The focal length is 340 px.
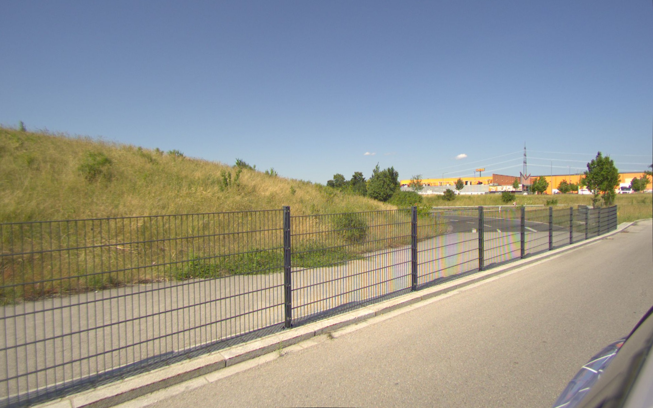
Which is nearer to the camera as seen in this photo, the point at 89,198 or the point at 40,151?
the point at 89,198

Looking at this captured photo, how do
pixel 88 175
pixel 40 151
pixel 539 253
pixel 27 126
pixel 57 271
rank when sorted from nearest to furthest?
pixel 57 271
pixel 539 253
pixel 88 175
pixel 40 151
pixel 27 126

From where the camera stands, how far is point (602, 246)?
1180 centimetres

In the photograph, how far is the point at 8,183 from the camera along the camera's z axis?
1161 centimetres

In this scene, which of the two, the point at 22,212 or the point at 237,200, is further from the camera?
the point at 237,200

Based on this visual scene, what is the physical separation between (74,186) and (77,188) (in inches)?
66.5

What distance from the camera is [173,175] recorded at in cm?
1802

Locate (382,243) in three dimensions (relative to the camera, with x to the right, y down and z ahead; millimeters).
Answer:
(2440, 1703, 13659)

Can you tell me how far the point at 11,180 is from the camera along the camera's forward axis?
12138 millimetres

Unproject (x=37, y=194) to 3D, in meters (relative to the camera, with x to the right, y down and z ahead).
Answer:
(-9.35, -0.17, 11.11)

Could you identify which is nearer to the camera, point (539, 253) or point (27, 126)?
point (539, 253)

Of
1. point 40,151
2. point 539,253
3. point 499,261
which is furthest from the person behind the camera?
point 40,151

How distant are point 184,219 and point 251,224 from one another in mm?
2761

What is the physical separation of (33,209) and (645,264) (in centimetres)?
1674

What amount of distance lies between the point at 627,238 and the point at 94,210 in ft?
67.2

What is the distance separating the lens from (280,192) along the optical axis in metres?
20.8

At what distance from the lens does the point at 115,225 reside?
400 inches

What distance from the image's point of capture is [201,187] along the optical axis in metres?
16.8

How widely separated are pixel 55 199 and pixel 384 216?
65.5 ft

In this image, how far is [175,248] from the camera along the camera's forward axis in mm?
10111

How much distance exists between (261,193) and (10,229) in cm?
1071

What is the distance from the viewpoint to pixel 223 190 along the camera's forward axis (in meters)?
17.0

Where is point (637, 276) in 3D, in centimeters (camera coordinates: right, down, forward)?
(635, 149, 679)
